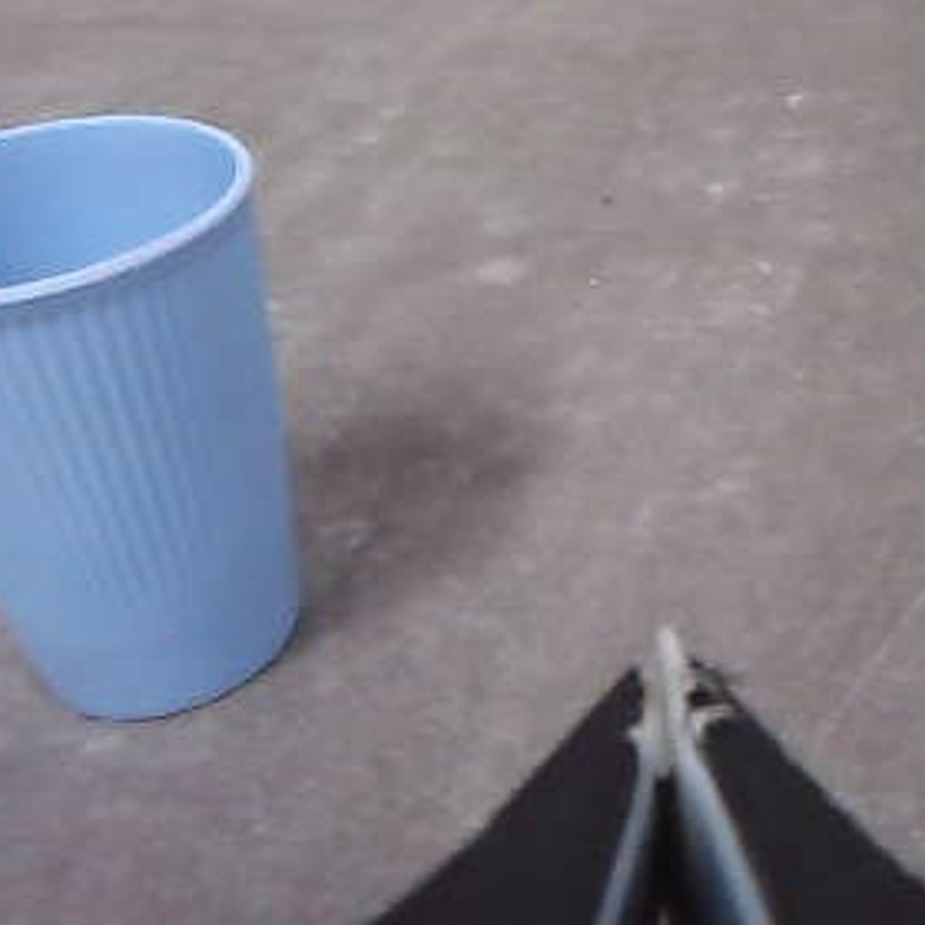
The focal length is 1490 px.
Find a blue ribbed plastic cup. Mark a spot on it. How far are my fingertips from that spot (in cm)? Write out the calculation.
Where the fingertips would meet: pixel (668, 704), depth ≈ 13.4 cm
Blue ribbed plastic cup: pixel (64, 406), depth ≈ 26.9 cm
Ahead = object depth - fingertip depth = 26.9 - 13.4 = 13.5 cm
Right of the fingertips ≈ -10.9 cm
Down from the fingertips ≈ -2.8 cm
Straight-line distance = sqrt(ahead^2 + right^2 + down^2) = sqrt(13.5^2 + (-10.9)^2 + (-2.8)^2) = 17.6 cm
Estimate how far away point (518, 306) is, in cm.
45.2
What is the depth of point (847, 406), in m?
0.39
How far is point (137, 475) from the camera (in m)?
0.28
